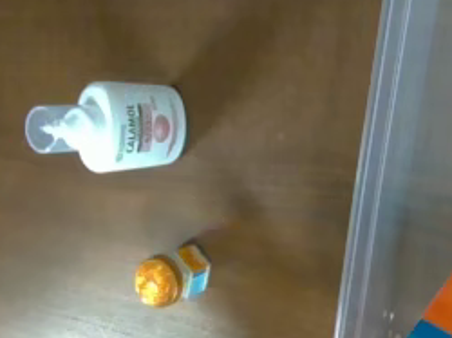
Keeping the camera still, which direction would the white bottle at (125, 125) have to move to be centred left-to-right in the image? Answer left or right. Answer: right
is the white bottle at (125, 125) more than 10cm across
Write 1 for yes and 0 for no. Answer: 0
